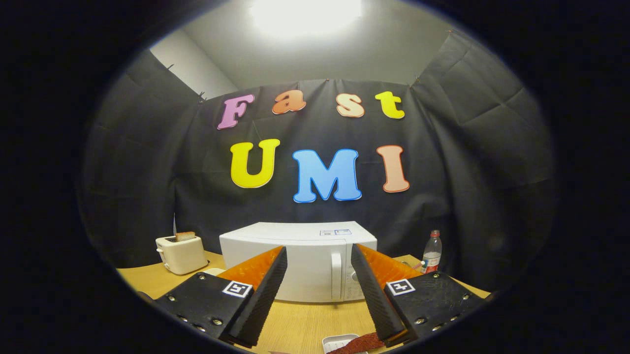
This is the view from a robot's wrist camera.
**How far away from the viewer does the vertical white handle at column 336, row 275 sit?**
287 mm

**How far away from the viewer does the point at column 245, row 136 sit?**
851 mm

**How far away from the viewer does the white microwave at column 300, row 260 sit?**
303 mm

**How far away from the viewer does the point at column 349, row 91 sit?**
917 mm

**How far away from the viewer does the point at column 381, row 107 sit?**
871 mm

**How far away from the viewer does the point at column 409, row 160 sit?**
764 mm

